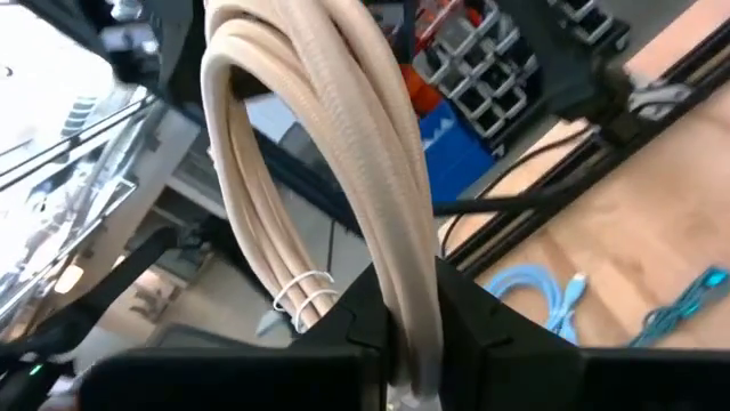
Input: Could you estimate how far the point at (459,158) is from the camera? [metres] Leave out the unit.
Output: 2.252
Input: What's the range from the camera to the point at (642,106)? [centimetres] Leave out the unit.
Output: 52.5
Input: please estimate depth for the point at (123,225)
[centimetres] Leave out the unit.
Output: 437.8
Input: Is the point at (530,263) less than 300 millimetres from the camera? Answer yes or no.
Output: no
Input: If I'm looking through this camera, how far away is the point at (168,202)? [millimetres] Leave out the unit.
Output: 4553
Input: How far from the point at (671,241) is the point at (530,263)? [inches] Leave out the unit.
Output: 7.0
